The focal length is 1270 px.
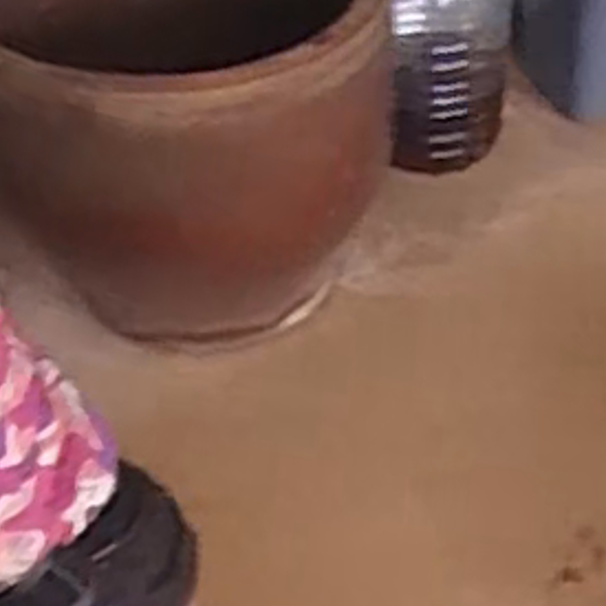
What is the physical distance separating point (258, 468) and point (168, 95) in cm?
49.5

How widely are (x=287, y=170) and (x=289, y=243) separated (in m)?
0.118

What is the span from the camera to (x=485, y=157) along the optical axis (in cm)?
194.0

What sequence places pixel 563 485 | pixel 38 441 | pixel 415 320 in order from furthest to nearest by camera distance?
pixel 415 320, pixel 563 485, pixel 38 441

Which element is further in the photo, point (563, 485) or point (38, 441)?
point (563, 485)

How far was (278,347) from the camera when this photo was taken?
186.2 centimetres

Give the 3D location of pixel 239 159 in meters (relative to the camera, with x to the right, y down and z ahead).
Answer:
(-0.071, -0.162, 1.439)

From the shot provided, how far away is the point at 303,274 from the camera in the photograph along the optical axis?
160.1cm

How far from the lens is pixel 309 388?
174.7cm

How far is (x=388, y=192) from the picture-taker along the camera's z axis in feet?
6.314

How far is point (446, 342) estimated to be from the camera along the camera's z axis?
1.797 metres

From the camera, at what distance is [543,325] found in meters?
1.814

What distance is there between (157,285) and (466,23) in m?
0.590

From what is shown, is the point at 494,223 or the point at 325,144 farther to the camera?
the point at 494,223

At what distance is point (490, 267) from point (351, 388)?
299 millimetres

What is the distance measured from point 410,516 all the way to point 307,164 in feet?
1.506

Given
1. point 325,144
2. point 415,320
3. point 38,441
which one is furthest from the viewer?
point 415,320

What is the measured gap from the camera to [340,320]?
6.045ft

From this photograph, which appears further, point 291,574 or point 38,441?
point 291,574

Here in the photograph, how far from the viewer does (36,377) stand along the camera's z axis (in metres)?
0.507

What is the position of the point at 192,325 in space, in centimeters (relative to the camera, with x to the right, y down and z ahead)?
(-14.0, 2.8, 164.5)

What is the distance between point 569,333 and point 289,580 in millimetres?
579

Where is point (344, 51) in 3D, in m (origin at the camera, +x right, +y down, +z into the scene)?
(0.047, -0.281, 1.418)
